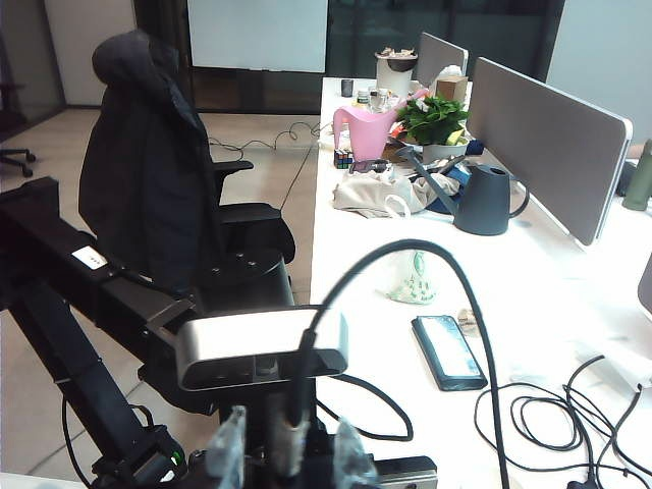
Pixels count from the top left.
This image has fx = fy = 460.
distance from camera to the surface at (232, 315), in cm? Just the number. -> 20.6
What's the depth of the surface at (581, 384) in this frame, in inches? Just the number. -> 31.0
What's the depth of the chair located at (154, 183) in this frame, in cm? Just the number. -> 147.7
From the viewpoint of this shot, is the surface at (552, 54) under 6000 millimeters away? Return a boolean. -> true
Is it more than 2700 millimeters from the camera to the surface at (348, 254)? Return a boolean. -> false
